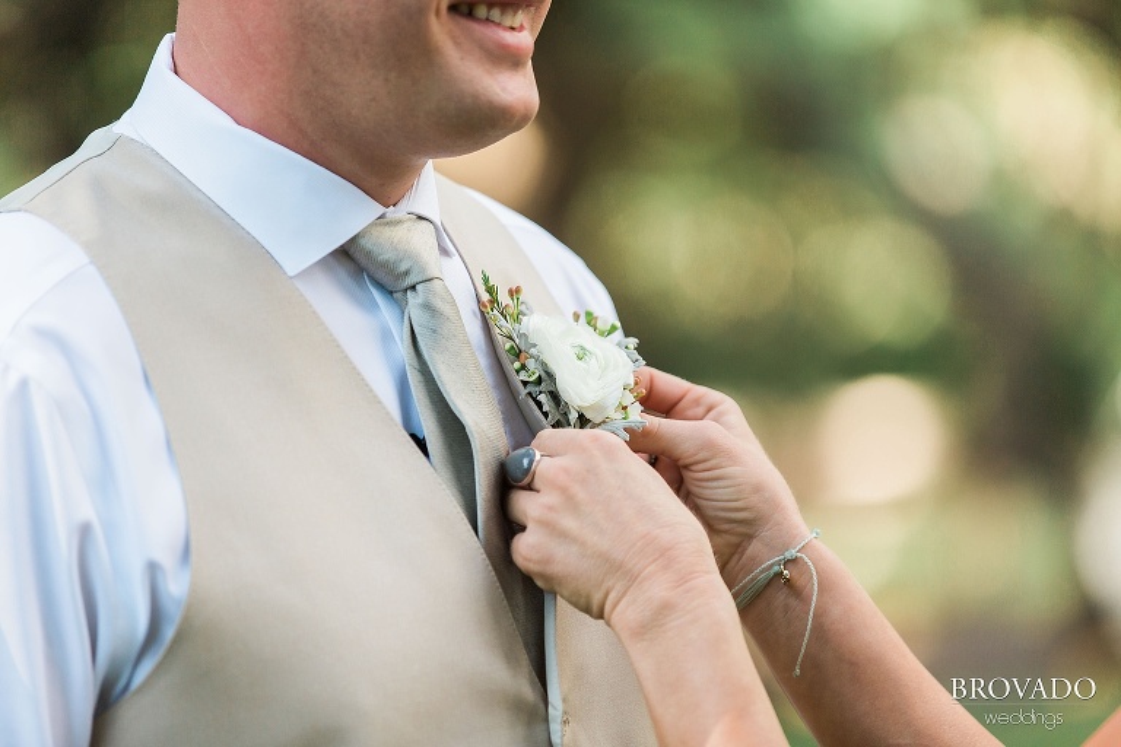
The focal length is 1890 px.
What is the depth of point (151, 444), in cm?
85.3
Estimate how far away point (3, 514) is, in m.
0.82
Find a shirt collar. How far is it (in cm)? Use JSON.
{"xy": [259, 174], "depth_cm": 92.7}
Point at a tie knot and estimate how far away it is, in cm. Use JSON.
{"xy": [397, 251], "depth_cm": 96.3}
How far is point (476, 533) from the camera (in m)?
0.94
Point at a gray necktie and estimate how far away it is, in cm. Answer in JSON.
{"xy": [453, 399], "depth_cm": 93.6}
